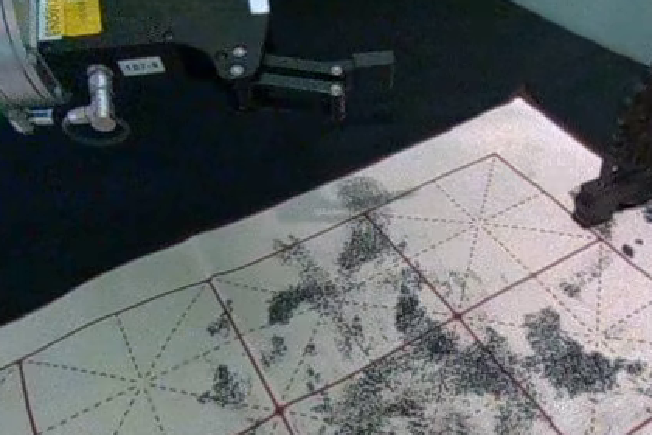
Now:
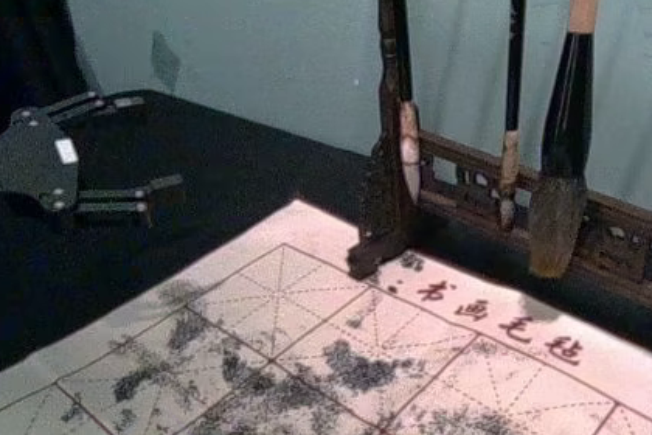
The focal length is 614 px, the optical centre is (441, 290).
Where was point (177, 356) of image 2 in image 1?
[346, 279]
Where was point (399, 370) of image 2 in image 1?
[623, 376]
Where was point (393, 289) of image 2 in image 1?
[629, 251]
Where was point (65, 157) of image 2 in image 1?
[255, 5]
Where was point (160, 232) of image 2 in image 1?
[350, 113]
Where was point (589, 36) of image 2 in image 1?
out of view
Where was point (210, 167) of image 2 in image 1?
[421, 36]
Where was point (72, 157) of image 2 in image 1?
[262, 6]
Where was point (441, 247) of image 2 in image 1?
out of view
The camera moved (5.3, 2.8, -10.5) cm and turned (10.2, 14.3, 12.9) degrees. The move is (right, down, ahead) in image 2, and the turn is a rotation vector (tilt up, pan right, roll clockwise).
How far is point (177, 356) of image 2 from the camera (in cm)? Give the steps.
Match in image 1: (346, 279)
Lens distortion: small
Corrected for the turn = (346, 279) rotated by (-10.2, -14.3, -12.9) degrees = (190, 434)
Parallax in y = 434 - 356 = 78 px
Pixels from centre = 434 - 290 = 144 px
Depth = (focal length × move down - pixels from centre × move ahead) / parallax = (614 × 2.8 - 144 × (-10.5)) / 78 = (1719.2 - (-1512)) / 78 = 3231.2 / 78 = 41.4 cm
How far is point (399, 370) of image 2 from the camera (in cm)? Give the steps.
Match in image 1: (623, 376)
Lens distortion: small
Corrected for the turn = (623, 376) rotated by (-10.2, -14.3, -12.9) degrees = (496, 458)
Parallax in x = 496 - 399 = 97 px
Pixels from centre = 496 - 441 = 55 px
Depth = (focal length × move right - pixels from centre × move ahead) / parallax = (614 × 5.3 - 55 × (-10.5)) / 97 = (3254.2 - (-577.5)) / 97 = 3831.7 / 97 = 39.5 cm
